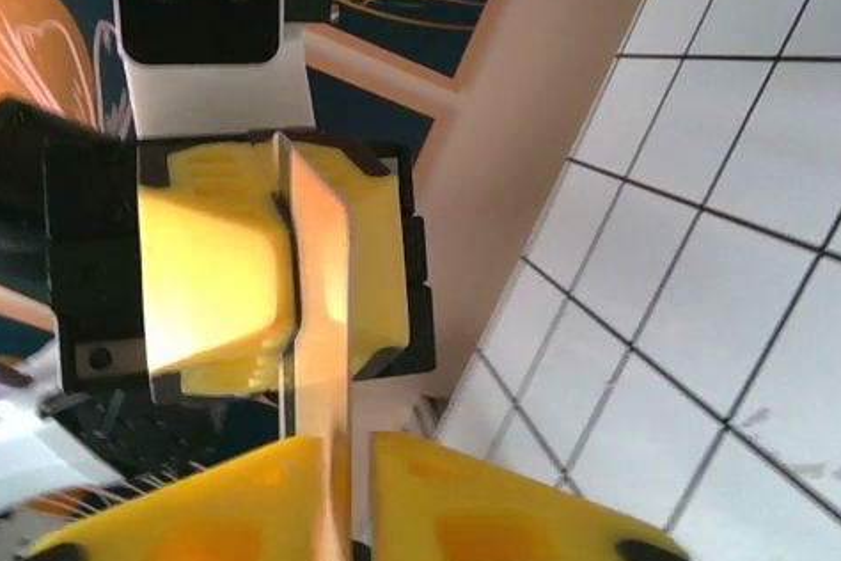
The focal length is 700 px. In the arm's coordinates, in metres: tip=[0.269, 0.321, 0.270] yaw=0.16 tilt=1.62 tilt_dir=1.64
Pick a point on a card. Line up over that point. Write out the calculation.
Card: pixel (320, 313)
Where the gripper would land: right of the picture
Gap right in the picture ≈ 0.014 m, ignoring height (the point only appears left of the landing spot because of the viewpoint)
Gap up in the picture ≈ 0.012 m
Picture right, in the arm's axes = (cos(yaw), sin(yaw)) = (cos(0.16), sin(0.16)) = (0.987, 0.159)
Picture up, in the arm's axes = (-sin(yaw), cos(yaw)) = (-0.159, 0.987)
Move = gap right · picture right + gap up · picture up = 0.014 · (0.987, 0.159) + 0.012 · (-0.159, 0.987) = (0.012, 0.014) m
New position = tip + move = (0.269, 0.321) + (0.012, 0.014) = (0.281, 0.335) m
Length of the move = √(0.012² + 0.014²) = 0.018 m
Already lined up (within 0.02 m)? 0.018 < 0.02, so yes
